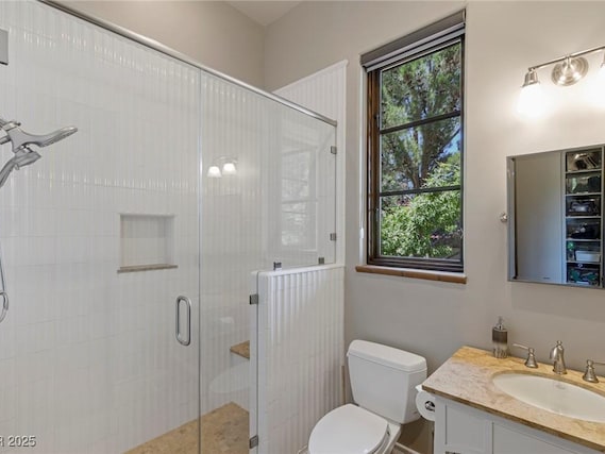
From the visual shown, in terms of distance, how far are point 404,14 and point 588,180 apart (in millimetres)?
1370

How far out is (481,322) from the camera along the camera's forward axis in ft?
5.12

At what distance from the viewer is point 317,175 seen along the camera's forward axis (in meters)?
2.13

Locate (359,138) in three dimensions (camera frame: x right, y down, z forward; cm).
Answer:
(38, -59, 210)

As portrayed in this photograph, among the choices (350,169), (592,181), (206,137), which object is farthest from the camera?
(350,169)

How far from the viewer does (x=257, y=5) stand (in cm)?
256

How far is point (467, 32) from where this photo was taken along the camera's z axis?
162 centimetres

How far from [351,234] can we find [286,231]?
45 centimetres

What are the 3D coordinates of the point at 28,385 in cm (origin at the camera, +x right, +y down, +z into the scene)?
(-134, 78, 162)

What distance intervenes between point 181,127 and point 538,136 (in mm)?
1873

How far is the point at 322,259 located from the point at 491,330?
1.03 m

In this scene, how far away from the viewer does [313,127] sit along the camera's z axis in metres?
2.13

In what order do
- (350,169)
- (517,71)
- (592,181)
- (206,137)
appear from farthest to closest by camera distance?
1. (350,169)
2. (206,137)
3. (517,71)
4. (592,181)

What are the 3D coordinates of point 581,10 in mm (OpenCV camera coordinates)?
(1180, -917, 1297)

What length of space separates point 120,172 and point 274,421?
163 centimetres

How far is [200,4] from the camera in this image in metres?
2.40

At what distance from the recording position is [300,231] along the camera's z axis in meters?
2.04

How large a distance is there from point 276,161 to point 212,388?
4.62ft

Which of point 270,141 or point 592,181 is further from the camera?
point 270,141

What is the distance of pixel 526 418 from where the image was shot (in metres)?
0.97

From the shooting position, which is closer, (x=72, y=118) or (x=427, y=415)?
(x=427, y=415)

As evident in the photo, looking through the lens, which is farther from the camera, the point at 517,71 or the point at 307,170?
the point at 307,170

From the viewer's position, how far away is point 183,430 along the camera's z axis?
191cm
